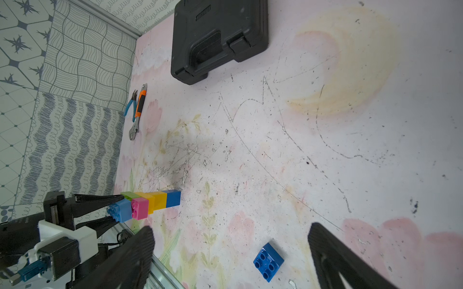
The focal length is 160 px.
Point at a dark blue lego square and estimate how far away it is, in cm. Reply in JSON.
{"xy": [269, 260], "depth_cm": 23.9}
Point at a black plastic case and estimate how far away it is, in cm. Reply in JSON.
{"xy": [221, 29], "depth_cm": 29.4}
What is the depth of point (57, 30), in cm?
56.2
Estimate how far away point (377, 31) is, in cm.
20.6
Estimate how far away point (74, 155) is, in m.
0.618
